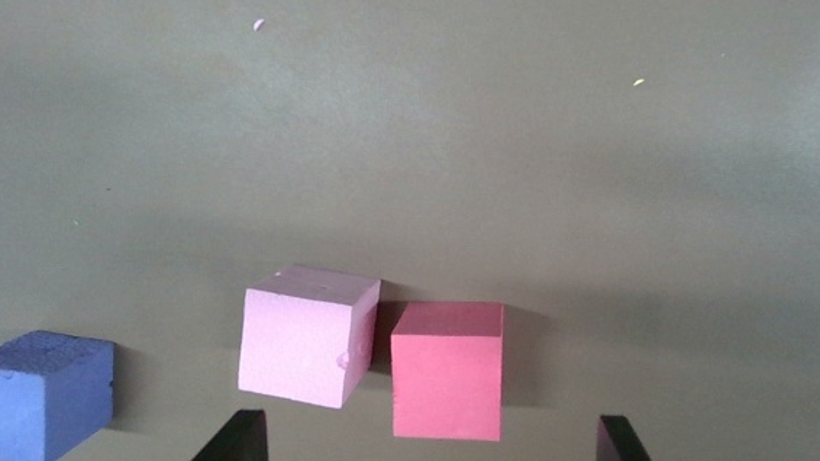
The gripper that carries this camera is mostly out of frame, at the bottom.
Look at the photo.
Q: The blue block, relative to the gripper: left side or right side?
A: Left
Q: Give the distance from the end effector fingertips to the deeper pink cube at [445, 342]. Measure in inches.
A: Approximately 5 in
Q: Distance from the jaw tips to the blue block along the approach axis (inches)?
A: Approximately 7 in
